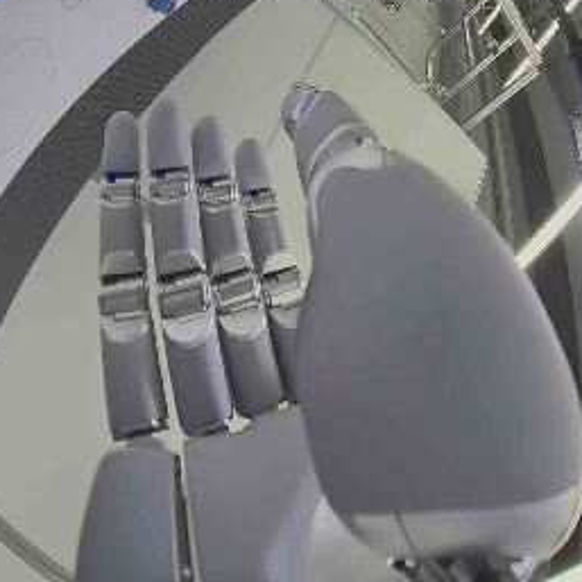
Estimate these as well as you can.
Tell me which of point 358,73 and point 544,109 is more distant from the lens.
Point 544,109.
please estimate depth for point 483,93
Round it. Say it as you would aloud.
One hundred eighty-nine centimetres.
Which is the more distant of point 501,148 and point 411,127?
Point 501,148.
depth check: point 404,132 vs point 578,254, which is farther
Point 578,254.
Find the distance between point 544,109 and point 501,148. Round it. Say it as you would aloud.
Forty-eight centimetres.
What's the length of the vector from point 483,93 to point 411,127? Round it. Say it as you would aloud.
One hundred fifty-three centimetres.
